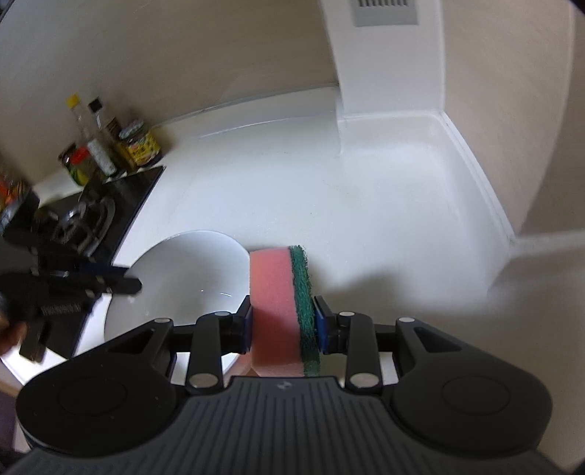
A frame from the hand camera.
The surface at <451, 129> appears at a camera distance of 28 centimeters.
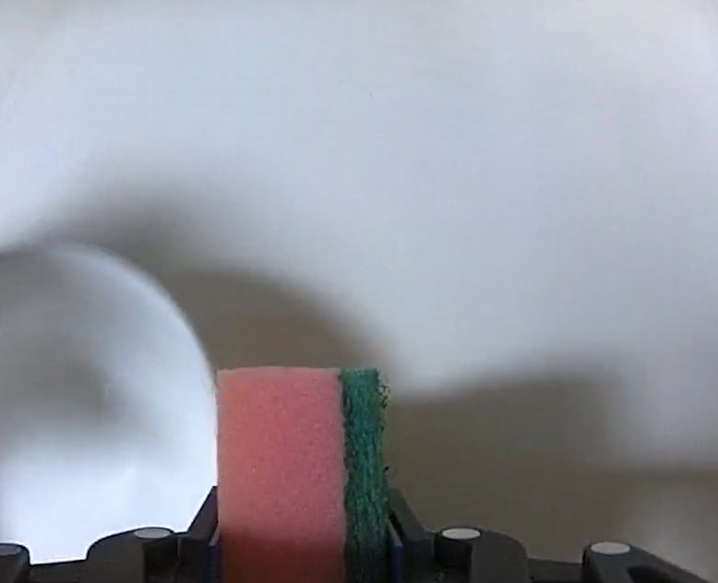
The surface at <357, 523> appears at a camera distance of 11 centimeters.
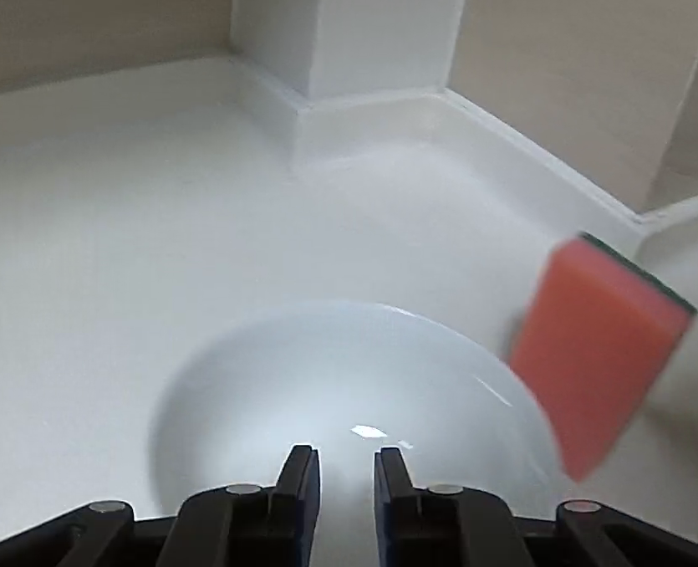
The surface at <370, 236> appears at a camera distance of 46 centimeters.
